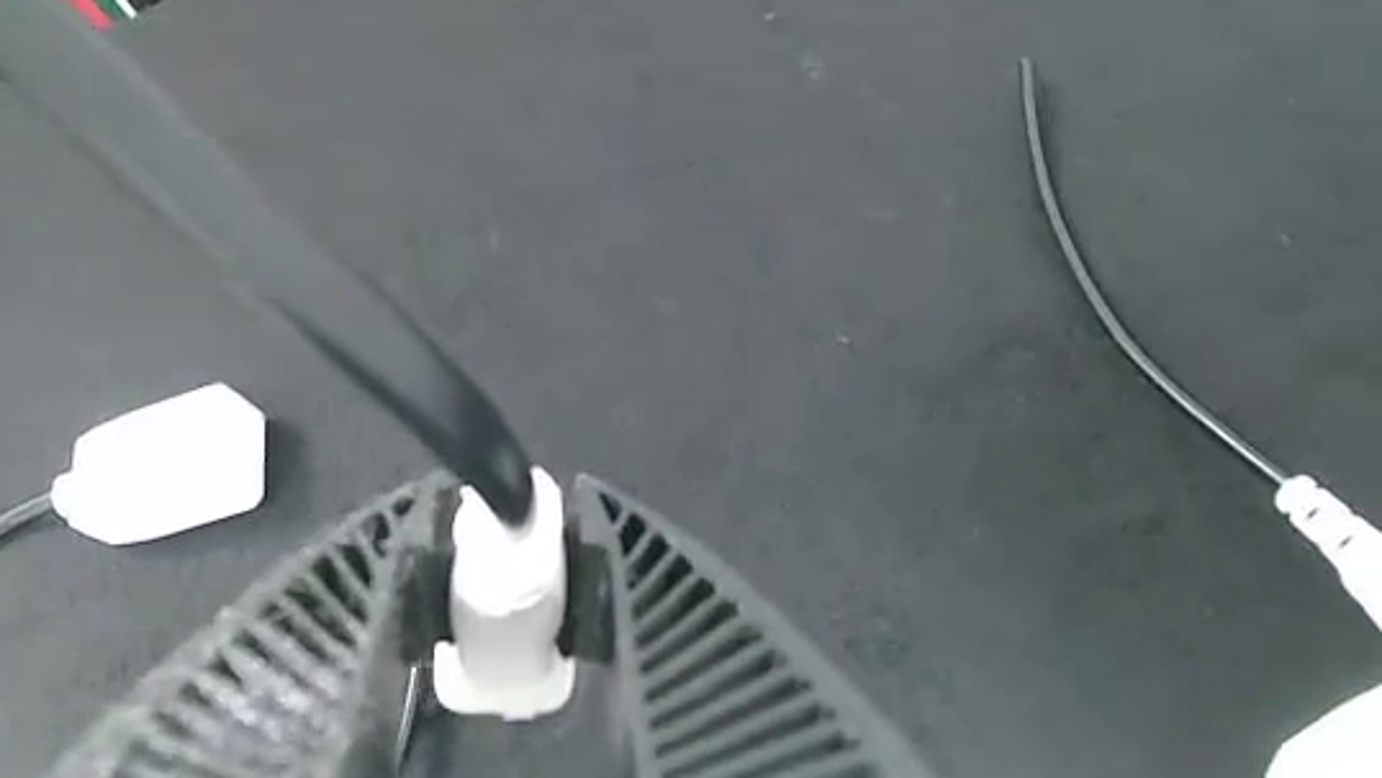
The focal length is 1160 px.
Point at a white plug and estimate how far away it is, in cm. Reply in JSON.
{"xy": [507, 609], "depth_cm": 11.6}
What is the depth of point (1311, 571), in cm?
22.4
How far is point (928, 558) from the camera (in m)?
0.244
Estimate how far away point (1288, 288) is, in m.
0.251
